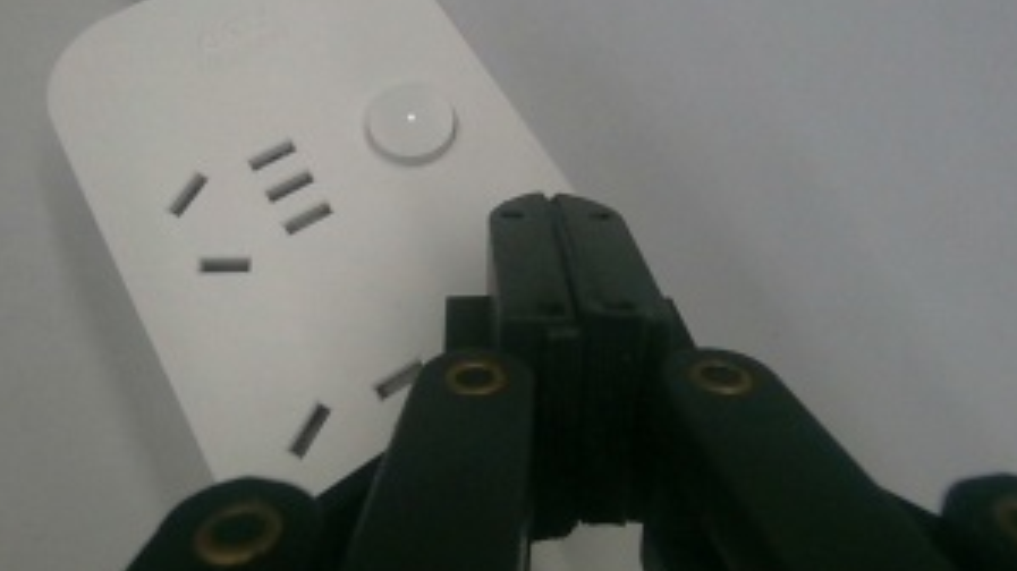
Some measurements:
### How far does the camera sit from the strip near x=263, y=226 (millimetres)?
~114 millimetres

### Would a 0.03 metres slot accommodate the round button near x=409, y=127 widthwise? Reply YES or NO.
YES

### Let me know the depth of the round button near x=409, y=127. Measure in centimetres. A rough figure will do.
~12 centimetres

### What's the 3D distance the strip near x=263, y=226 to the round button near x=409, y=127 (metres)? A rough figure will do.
~0.03 metres

